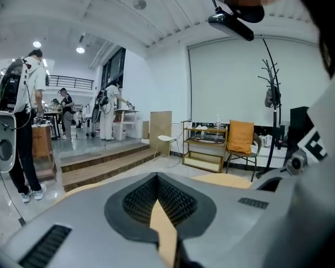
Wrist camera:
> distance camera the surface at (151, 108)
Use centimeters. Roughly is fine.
225 centimeters
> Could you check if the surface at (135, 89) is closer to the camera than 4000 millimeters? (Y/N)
Y
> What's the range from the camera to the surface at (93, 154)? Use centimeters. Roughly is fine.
127 centimeters
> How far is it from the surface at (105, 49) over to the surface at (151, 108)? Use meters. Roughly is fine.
4.97 meters
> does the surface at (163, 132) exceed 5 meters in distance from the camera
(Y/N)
N
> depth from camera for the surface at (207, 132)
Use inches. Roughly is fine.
73 inches
